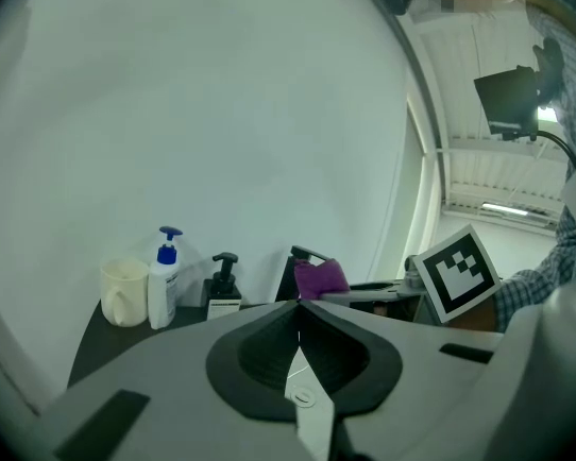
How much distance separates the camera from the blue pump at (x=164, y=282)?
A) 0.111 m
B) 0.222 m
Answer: B
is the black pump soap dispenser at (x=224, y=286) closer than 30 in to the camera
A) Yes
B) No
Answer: A
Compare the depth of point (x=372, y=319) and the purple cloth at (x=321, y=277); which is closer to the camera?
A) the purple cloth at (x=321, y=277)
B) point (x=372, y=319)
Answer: B
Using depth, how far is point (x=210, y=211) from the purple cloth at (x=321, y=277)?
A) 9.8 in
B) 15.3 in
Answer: A
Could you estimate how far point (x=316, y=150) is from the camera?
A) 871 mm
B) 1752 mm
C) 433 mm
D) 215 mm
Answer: C
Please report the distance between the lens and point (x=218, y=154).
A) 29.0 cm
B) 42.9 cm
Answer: A
